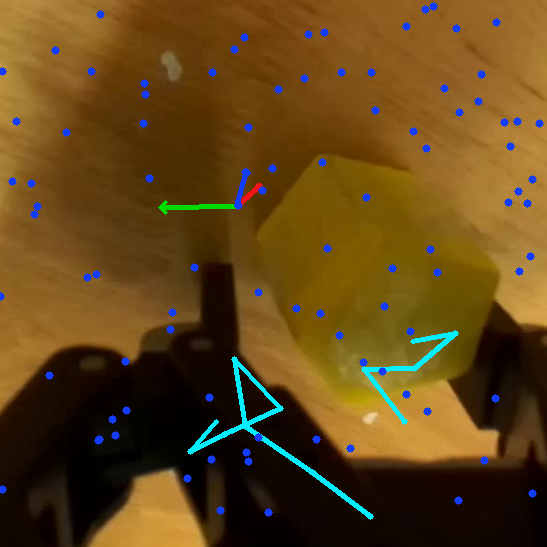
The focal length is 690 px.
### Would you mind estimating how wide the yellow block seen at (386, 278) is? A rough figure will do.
5 centimeters

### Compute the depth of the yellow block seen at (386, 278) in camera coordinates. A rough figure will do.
12 centimeters

